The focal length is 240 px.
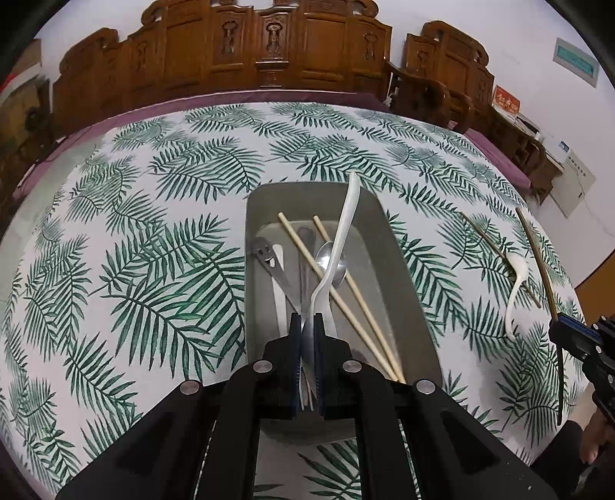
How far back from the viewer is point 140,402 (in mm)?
134

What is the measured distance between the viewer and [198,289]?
0.662ft

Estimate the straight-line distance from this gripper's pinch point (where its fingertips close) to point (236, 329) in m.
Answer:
0.084

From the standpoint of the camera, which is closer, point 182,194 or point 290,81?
point 182,194

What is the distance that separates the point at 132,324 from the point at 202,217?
0.143m

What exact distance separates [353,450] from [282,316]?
127 mm

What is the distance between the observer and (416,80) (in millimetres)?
658

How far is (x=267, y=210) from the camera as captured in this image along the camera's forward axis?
23.3 centimetres

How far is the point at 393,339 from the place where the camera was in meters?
0.192

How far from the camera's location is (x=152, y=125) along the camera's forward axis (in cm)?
41.0

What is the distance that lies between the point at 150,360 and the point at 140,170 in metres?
0.309

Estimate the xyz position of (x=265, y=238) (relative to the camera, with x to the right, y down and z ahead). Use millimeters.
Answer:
(-42, -24, 239)

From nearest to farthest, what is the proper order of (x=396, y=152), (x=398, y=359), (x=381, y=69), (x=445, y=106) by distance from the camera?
(x=398, y=359) → (x=396, y=152) → (x=445, y=106) → (x=381, y=69)

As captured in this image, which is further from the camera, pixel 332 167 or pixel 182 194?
pixel 332 167

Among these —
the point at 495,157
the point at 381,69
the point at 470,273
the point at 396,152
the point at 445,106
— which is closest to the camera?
the point at 470,273

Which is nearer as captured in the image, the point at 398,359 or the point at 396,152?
the point at 398,359

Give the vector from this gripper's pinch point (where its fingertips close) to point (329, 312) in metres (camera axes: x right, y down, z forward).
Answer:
(0.014, -0.002, 0.019)

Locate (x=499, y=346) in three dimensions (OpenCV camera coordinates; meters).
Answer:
(0.221, 0.098, 0.191)

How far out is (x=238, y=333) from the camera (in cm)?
18.4

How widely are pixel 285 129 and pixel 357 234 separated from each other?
27.8 cm

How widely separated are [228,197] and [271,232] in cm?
8.2

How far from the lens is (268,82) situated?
0.896 m

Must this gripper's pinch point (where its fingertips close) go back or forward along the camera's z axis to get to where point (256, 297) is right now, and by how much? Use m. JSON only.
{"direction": "forward", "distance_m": 0.070}

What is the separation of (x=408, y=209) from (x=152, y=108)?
1227 millimetres

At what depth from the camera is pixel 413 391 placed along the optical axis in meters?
0.065

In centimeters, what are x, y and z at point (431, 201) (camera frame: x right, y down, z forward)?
(19.1, -9.2, 31.9)

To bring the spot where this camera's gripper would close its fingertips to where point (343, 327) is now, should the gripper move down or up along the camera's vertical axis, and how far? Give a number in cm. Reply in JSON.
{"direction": "down", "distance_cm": 2.1}
